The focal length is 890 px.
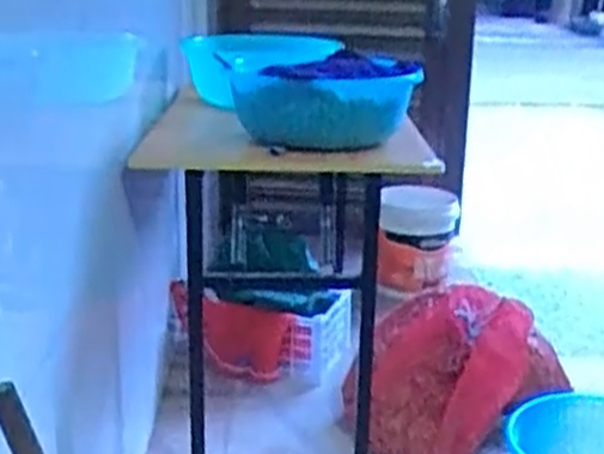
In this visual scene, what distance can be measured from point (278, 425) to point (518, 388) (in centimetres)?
60.0

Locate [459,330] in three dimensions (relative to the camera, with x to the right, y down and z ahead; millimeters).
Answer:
(386, 251, 2171)

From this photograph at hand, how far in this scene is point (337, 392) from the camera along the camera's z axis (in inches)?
92.04

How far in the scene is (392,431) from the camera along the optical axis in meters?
2.067

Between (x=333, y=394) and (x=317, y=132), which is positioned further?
(x=333, y=394)

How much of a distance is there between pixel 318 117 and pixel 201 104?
0.550 m

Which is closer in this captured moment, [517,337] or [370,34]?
[517,337]

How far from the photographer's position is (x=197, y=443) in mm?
2183

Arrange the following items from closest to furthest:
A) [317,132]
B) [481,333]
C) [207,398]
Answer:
1. [317,132]
2. [481,333]
3. [207,398]

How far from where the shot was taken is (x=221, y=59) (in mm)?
1637

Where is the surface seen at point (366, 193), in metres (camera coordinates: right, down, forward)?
(0.130, -0.068, 1.795)

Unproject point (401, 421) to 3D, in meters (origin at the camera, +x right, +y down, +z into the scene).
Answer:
(0.231, 0.450, 2.066)

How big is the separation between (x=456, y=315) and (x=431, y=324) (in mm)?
97

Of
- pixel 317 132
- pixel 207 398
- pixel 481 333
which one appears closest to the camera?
pixel 317 132

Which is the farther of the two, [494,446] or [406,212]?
[406,212]

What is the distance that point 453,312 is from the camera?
220.3 cm

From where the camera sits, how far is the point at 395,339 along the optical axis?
2255 mm

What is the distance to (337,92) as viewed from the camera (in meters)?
1.549

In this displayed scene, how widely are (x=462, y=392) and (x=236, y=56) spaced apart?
1.047 metres

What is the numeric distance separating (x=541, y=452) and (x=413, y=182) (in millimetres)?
970

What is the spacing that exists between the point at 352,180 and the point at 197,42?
0.404 metres

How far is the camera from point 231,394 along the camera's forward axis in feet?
7.811

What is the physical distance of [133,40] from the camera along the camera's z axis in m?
2.368
